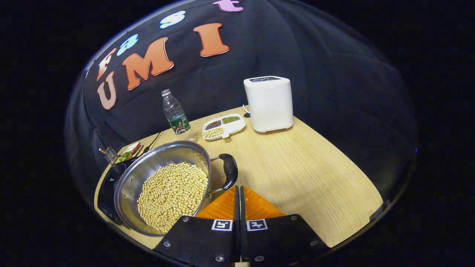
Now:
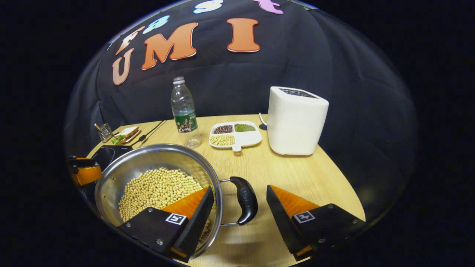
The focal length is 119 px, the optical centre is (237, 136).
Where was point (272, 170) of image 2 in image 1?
[258, 146]
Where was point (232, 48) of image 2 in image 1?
[204, 53]
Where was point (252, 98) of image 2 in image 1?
[233, 94]
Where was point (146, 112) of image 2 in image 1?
[143, 127]
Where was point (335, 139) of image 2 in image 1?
[319, 112]
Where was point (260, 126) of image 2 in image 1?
[245, 115]
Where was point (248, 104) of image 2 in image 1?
[232, 100]
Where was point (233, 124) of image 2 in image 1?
[221, 119]
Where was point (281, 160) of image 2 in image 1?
[265, 137]
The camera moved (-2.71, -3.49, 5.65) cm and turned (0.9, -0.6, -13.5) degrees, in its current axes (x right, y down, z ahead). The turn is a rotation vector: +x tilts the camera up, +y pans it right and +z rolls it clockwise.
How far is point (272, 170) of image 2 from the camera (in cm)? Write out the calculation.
Same point in image 1: (258, 146)
Lens distortion: too large to triangulate
Estimated depth: about 22.9 cm
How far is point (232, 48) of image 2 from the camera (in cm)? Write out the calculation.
Same point in image 1: (204, 53)
Lens distortion: too large to triangulate
Estimated depth: about 41.3 cm
